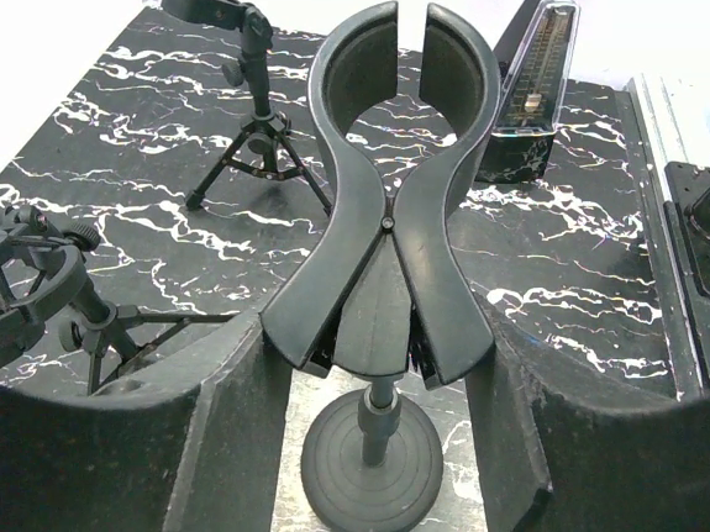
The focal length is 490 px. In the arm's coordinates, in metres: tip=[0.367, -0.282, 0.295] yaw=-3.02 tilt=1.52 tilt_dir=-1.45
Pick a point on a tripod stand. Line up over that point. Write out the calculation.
Tripod stand: at (188, 1)
Going straight down, the gripper lands at: (379, 298)
Gap right in the picture: about -0.131 m
Gap up in the picture: about 0.249 m
Picture right, in the arm's axes = (cos(yaw), sin(yaw)) = (cos(-3.02), sin(-3.02)) = (-0.993, -0.121)
Picture up, in the arm's axes = (-sin(yaw), cos(yaw)) = (0.121, -0.993)
Move = gap right * picture right + gap up * picture up = -0.131 * (-0.993, -0.121) + 0.249 * (0.121, -0.993) = (0.160, -0.231) m
Goal = tip + move = (0.367, -0.282) + (0.160, -0.231) = (0.527, -0.513) m
Distance to move = sqrt(0.160^2 + (-0.231)^2) = 0.281 m
Lined up already (within 0.02 m)? 0.281 >= 0.02, so no
